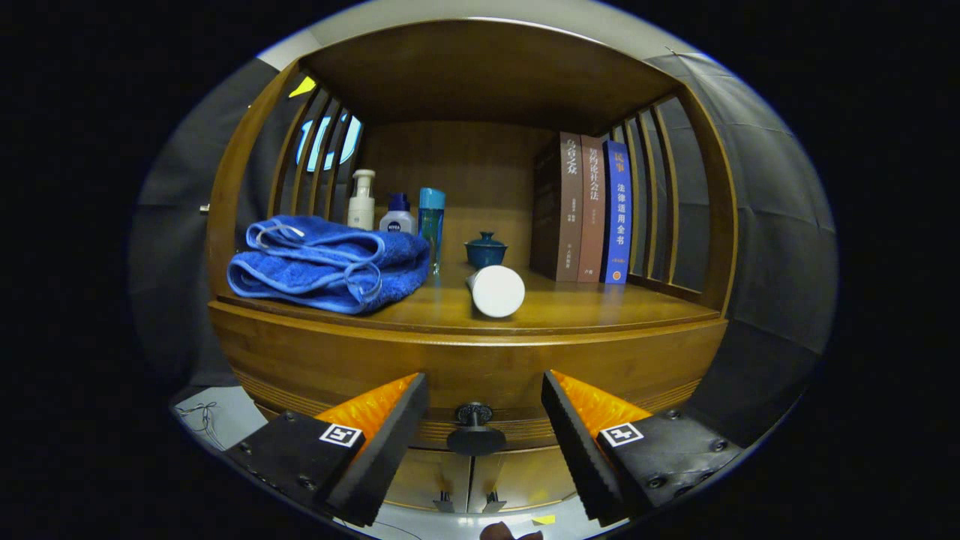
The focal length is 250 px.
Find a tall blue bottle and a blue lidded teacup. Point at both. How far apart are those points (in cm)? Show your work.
Tall blue bottle: at (431, 221), depth: about 34.6 cm
Blue lidded teacup: at (486, 251), depth: about 37.6 cm
Offset in the image plane: about 9.4 cm
Depth offset = 37.6 - 34.6 = 3.0 cm
Distance = sqrt(offset in the image plane^2 + depth offset^2) = sqrt(9.4^2 + 3.0^2) = 9.9 cm
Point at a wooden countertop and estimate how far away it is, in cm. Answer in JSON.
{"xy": [585, 304], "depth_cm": 21.9}
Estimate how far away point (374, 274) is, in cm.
16.4
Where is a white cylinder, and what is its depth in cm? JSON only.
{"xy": [496, 291], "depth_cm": 16.9}
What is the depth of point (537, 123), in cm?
42.1
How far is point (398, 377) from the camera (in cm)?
13.4
